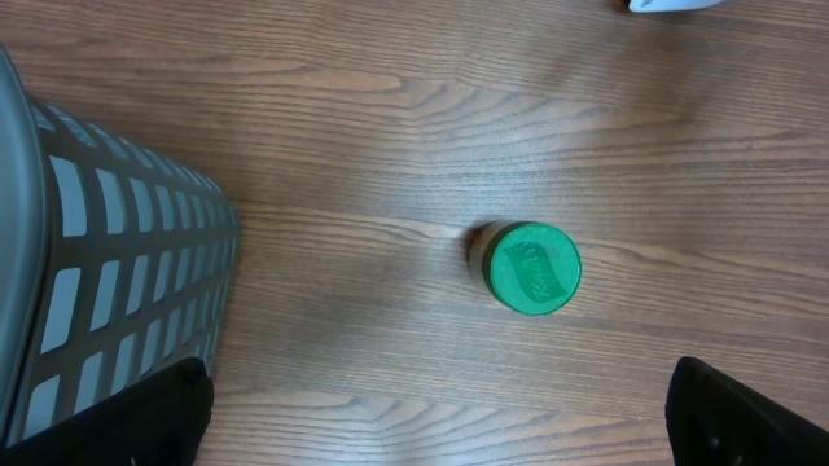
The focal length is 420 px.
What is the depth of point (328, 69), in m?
0.361
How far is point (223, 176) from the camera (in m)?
0.361
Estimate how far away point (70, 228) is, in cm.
12.4
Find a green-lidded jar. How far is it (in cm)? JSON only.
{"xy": [525, 259], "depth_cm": 29.2}
